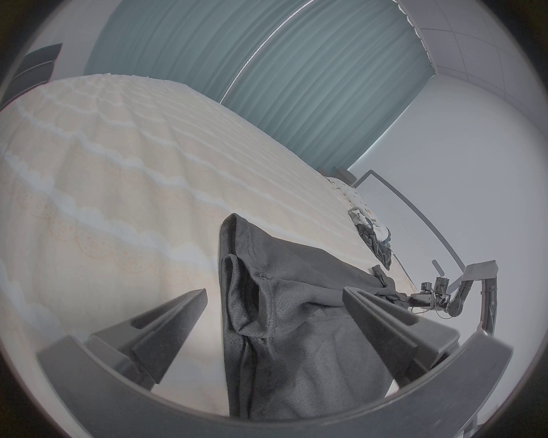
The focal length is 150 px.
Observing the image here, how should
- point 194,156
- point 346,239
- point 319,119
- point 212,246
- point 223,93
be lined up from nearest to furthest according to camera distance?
point 212,246 < point 194,156 < point 346,239 < point 223,93 < point 319,119

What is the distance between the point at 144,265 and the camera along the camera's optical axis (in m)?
0.07

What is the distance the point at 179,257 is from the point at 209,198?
83 millimetres

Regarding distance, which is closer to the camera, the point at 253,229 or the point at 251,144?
the point at 253,229

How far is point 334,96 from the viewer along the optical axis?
116.6 cm

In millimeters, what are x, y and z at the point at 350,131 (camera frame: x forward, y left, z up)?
(1459, -906, 1029)

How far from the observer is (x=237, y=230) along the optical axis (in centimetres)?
13.8

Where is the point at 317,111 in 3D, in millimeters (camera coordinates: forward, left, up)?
(1275, -448, 1098)

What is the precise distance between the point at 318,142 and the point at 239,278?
1756 mm

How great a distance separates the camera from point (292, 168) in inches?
24.20

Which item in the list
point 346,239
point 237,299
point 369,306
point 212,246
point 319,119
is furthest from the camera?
point 319,119

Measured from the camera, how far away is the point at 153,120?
186mm

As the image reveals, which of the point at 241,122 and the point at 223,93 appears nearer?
the point at 241,122

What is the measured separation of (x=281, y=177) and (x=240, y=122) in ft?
1.71

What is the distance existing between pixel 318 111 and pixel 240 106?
776mm

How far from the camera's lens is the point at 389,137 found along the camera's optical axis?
142.2 centimetres

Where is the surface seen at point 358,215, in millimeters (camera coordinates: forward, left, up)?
(746, -465, 21)

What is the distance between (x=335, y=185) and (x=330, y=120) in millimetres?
727

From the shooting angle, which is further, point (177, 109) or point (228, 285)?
point (177, 109)

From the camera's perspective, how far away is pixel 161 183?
0.412 ft

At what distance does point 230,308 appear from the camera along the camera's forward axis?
9.2cm

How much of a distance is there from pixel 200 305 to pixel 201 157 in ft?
0.69

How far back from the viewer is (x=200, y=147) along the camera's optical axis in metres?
0.23
